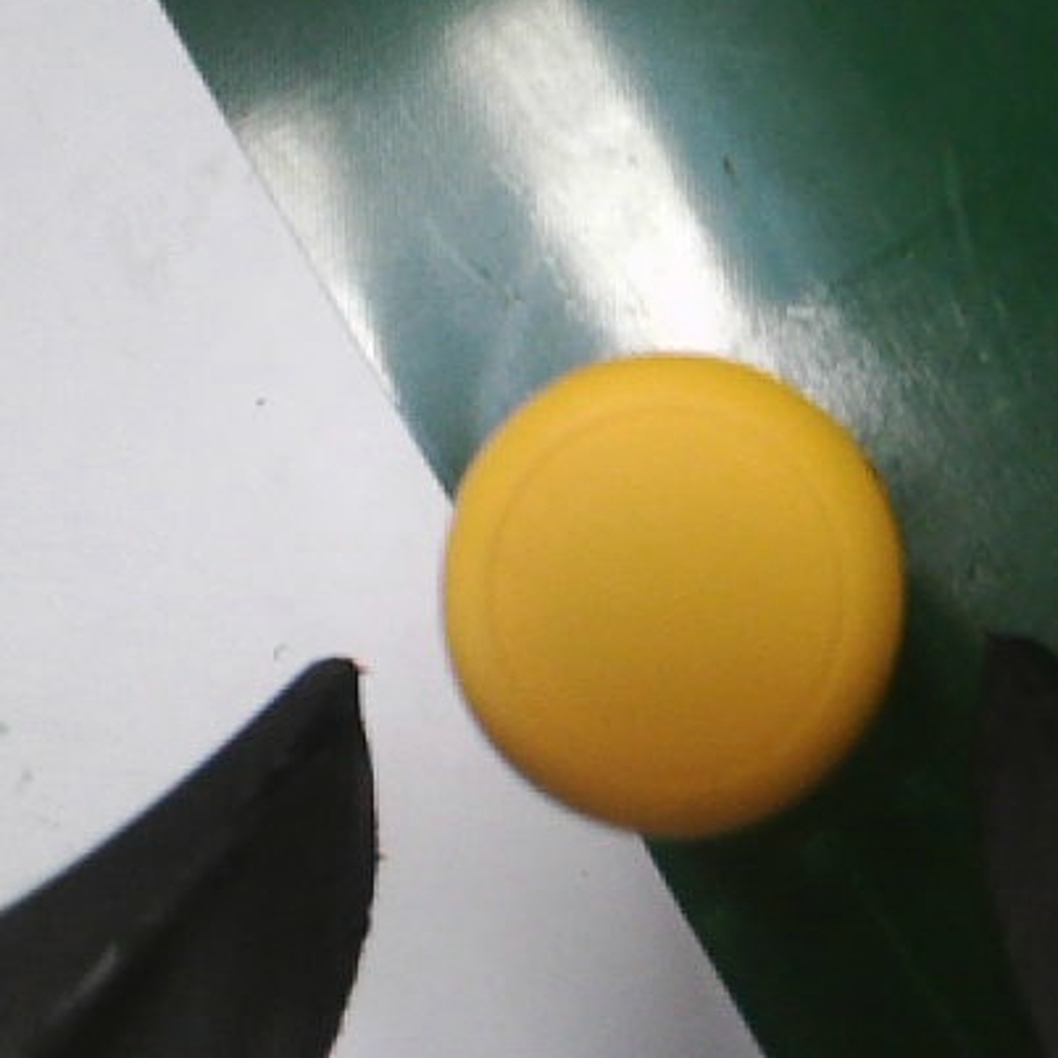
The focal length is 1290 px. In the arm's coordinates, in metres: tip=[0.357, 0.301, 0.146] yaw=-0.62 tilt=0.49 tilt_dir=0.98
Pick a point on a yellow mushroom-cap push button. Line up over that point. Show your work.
Yellow mushroom-cap push button: pixel (675, 588)
Going straight down, the gripper lands at: (698, 751)
Error right in the picture ~ -0.001 m
Error up in the picture ~ 0.014 m
Picture right, in the arm's axes = (cos(yaw), sin(yaw)) = (cos(-0.62), sin(-0.62)) = (0.814, -0.581)
Picture up, in the arm's axes = (-sin(yaw), cos(yaw)) = (0.581, 0.814)
Move = error right * picture right + error up * picture up = -0.001 * (0.814, -0.581) + 0.014 * (0.581, 0.814) = (0.007, 0.012) m
Target = tip + move = (0.357, 0.301) + (0.007, 0.012) = (0.364, 0.313) m
Length of the move = sqrt(0.007**2 + 0.012**2) = 0.014 m
Lined up before the move (within 0.02 m)? 0.014 < 0.02, so yes
